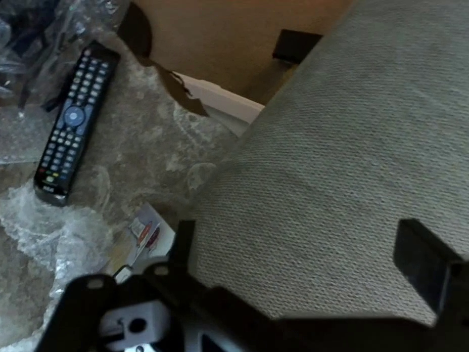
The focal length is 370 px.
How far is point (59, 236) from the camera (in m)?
0.469
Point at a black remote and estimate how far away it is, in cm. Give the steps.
Pixel: (99, 59)
Opposite edges: (44, 200), (102, 46)
Size in pixels = sqrt((102 - 44)**2 + (200 - 46)**2) = 165 px
Actual size ~ 21.4 cm
Distance from the camera = focal length * actual size / size in pixels = 370 * 21.4 / 165 = 48.0 cm
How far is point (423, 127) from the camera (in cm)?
28.1
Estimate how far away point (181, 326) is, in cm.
9.8
